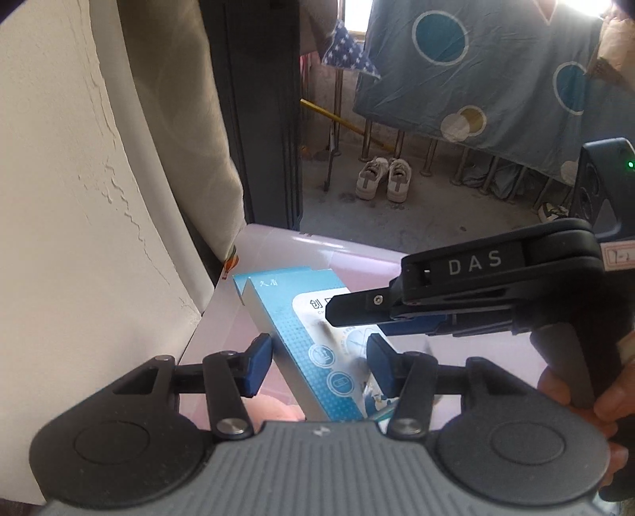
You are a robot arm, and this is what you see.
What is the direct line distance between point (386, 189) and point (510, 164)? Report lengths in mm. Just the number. 608
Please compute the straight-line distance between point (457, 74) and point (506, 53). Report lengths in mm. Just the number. 230
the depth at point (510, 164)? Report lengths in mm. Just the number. 1071
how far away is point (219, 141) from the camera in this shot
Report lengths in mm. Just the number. 283
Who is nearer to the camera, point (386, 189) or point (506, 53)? point (506, 53)
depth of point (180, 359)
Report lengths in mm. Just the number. 319
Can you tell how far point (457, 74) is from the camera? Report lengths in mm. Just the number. 843
